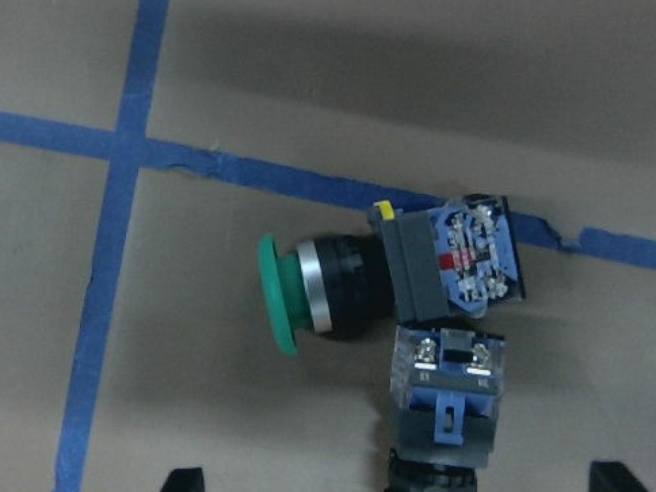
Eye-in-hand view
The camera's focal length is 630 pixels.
How far away from the viewer does the surface at (369, 233) sit?
1: 37.3 cm 2: 21.9 cm
2: 21.9 cm
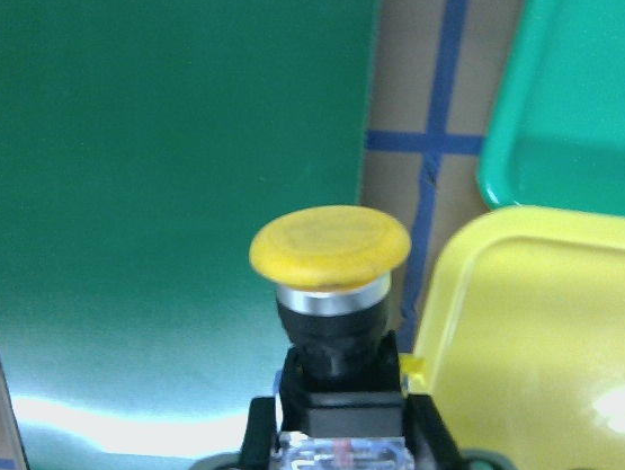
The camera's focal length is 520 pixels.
How far away from the viewer does the surface at (580, 414) sit?
1: 30.6 cm 2: 57.7 cm
1: 30.6 cm
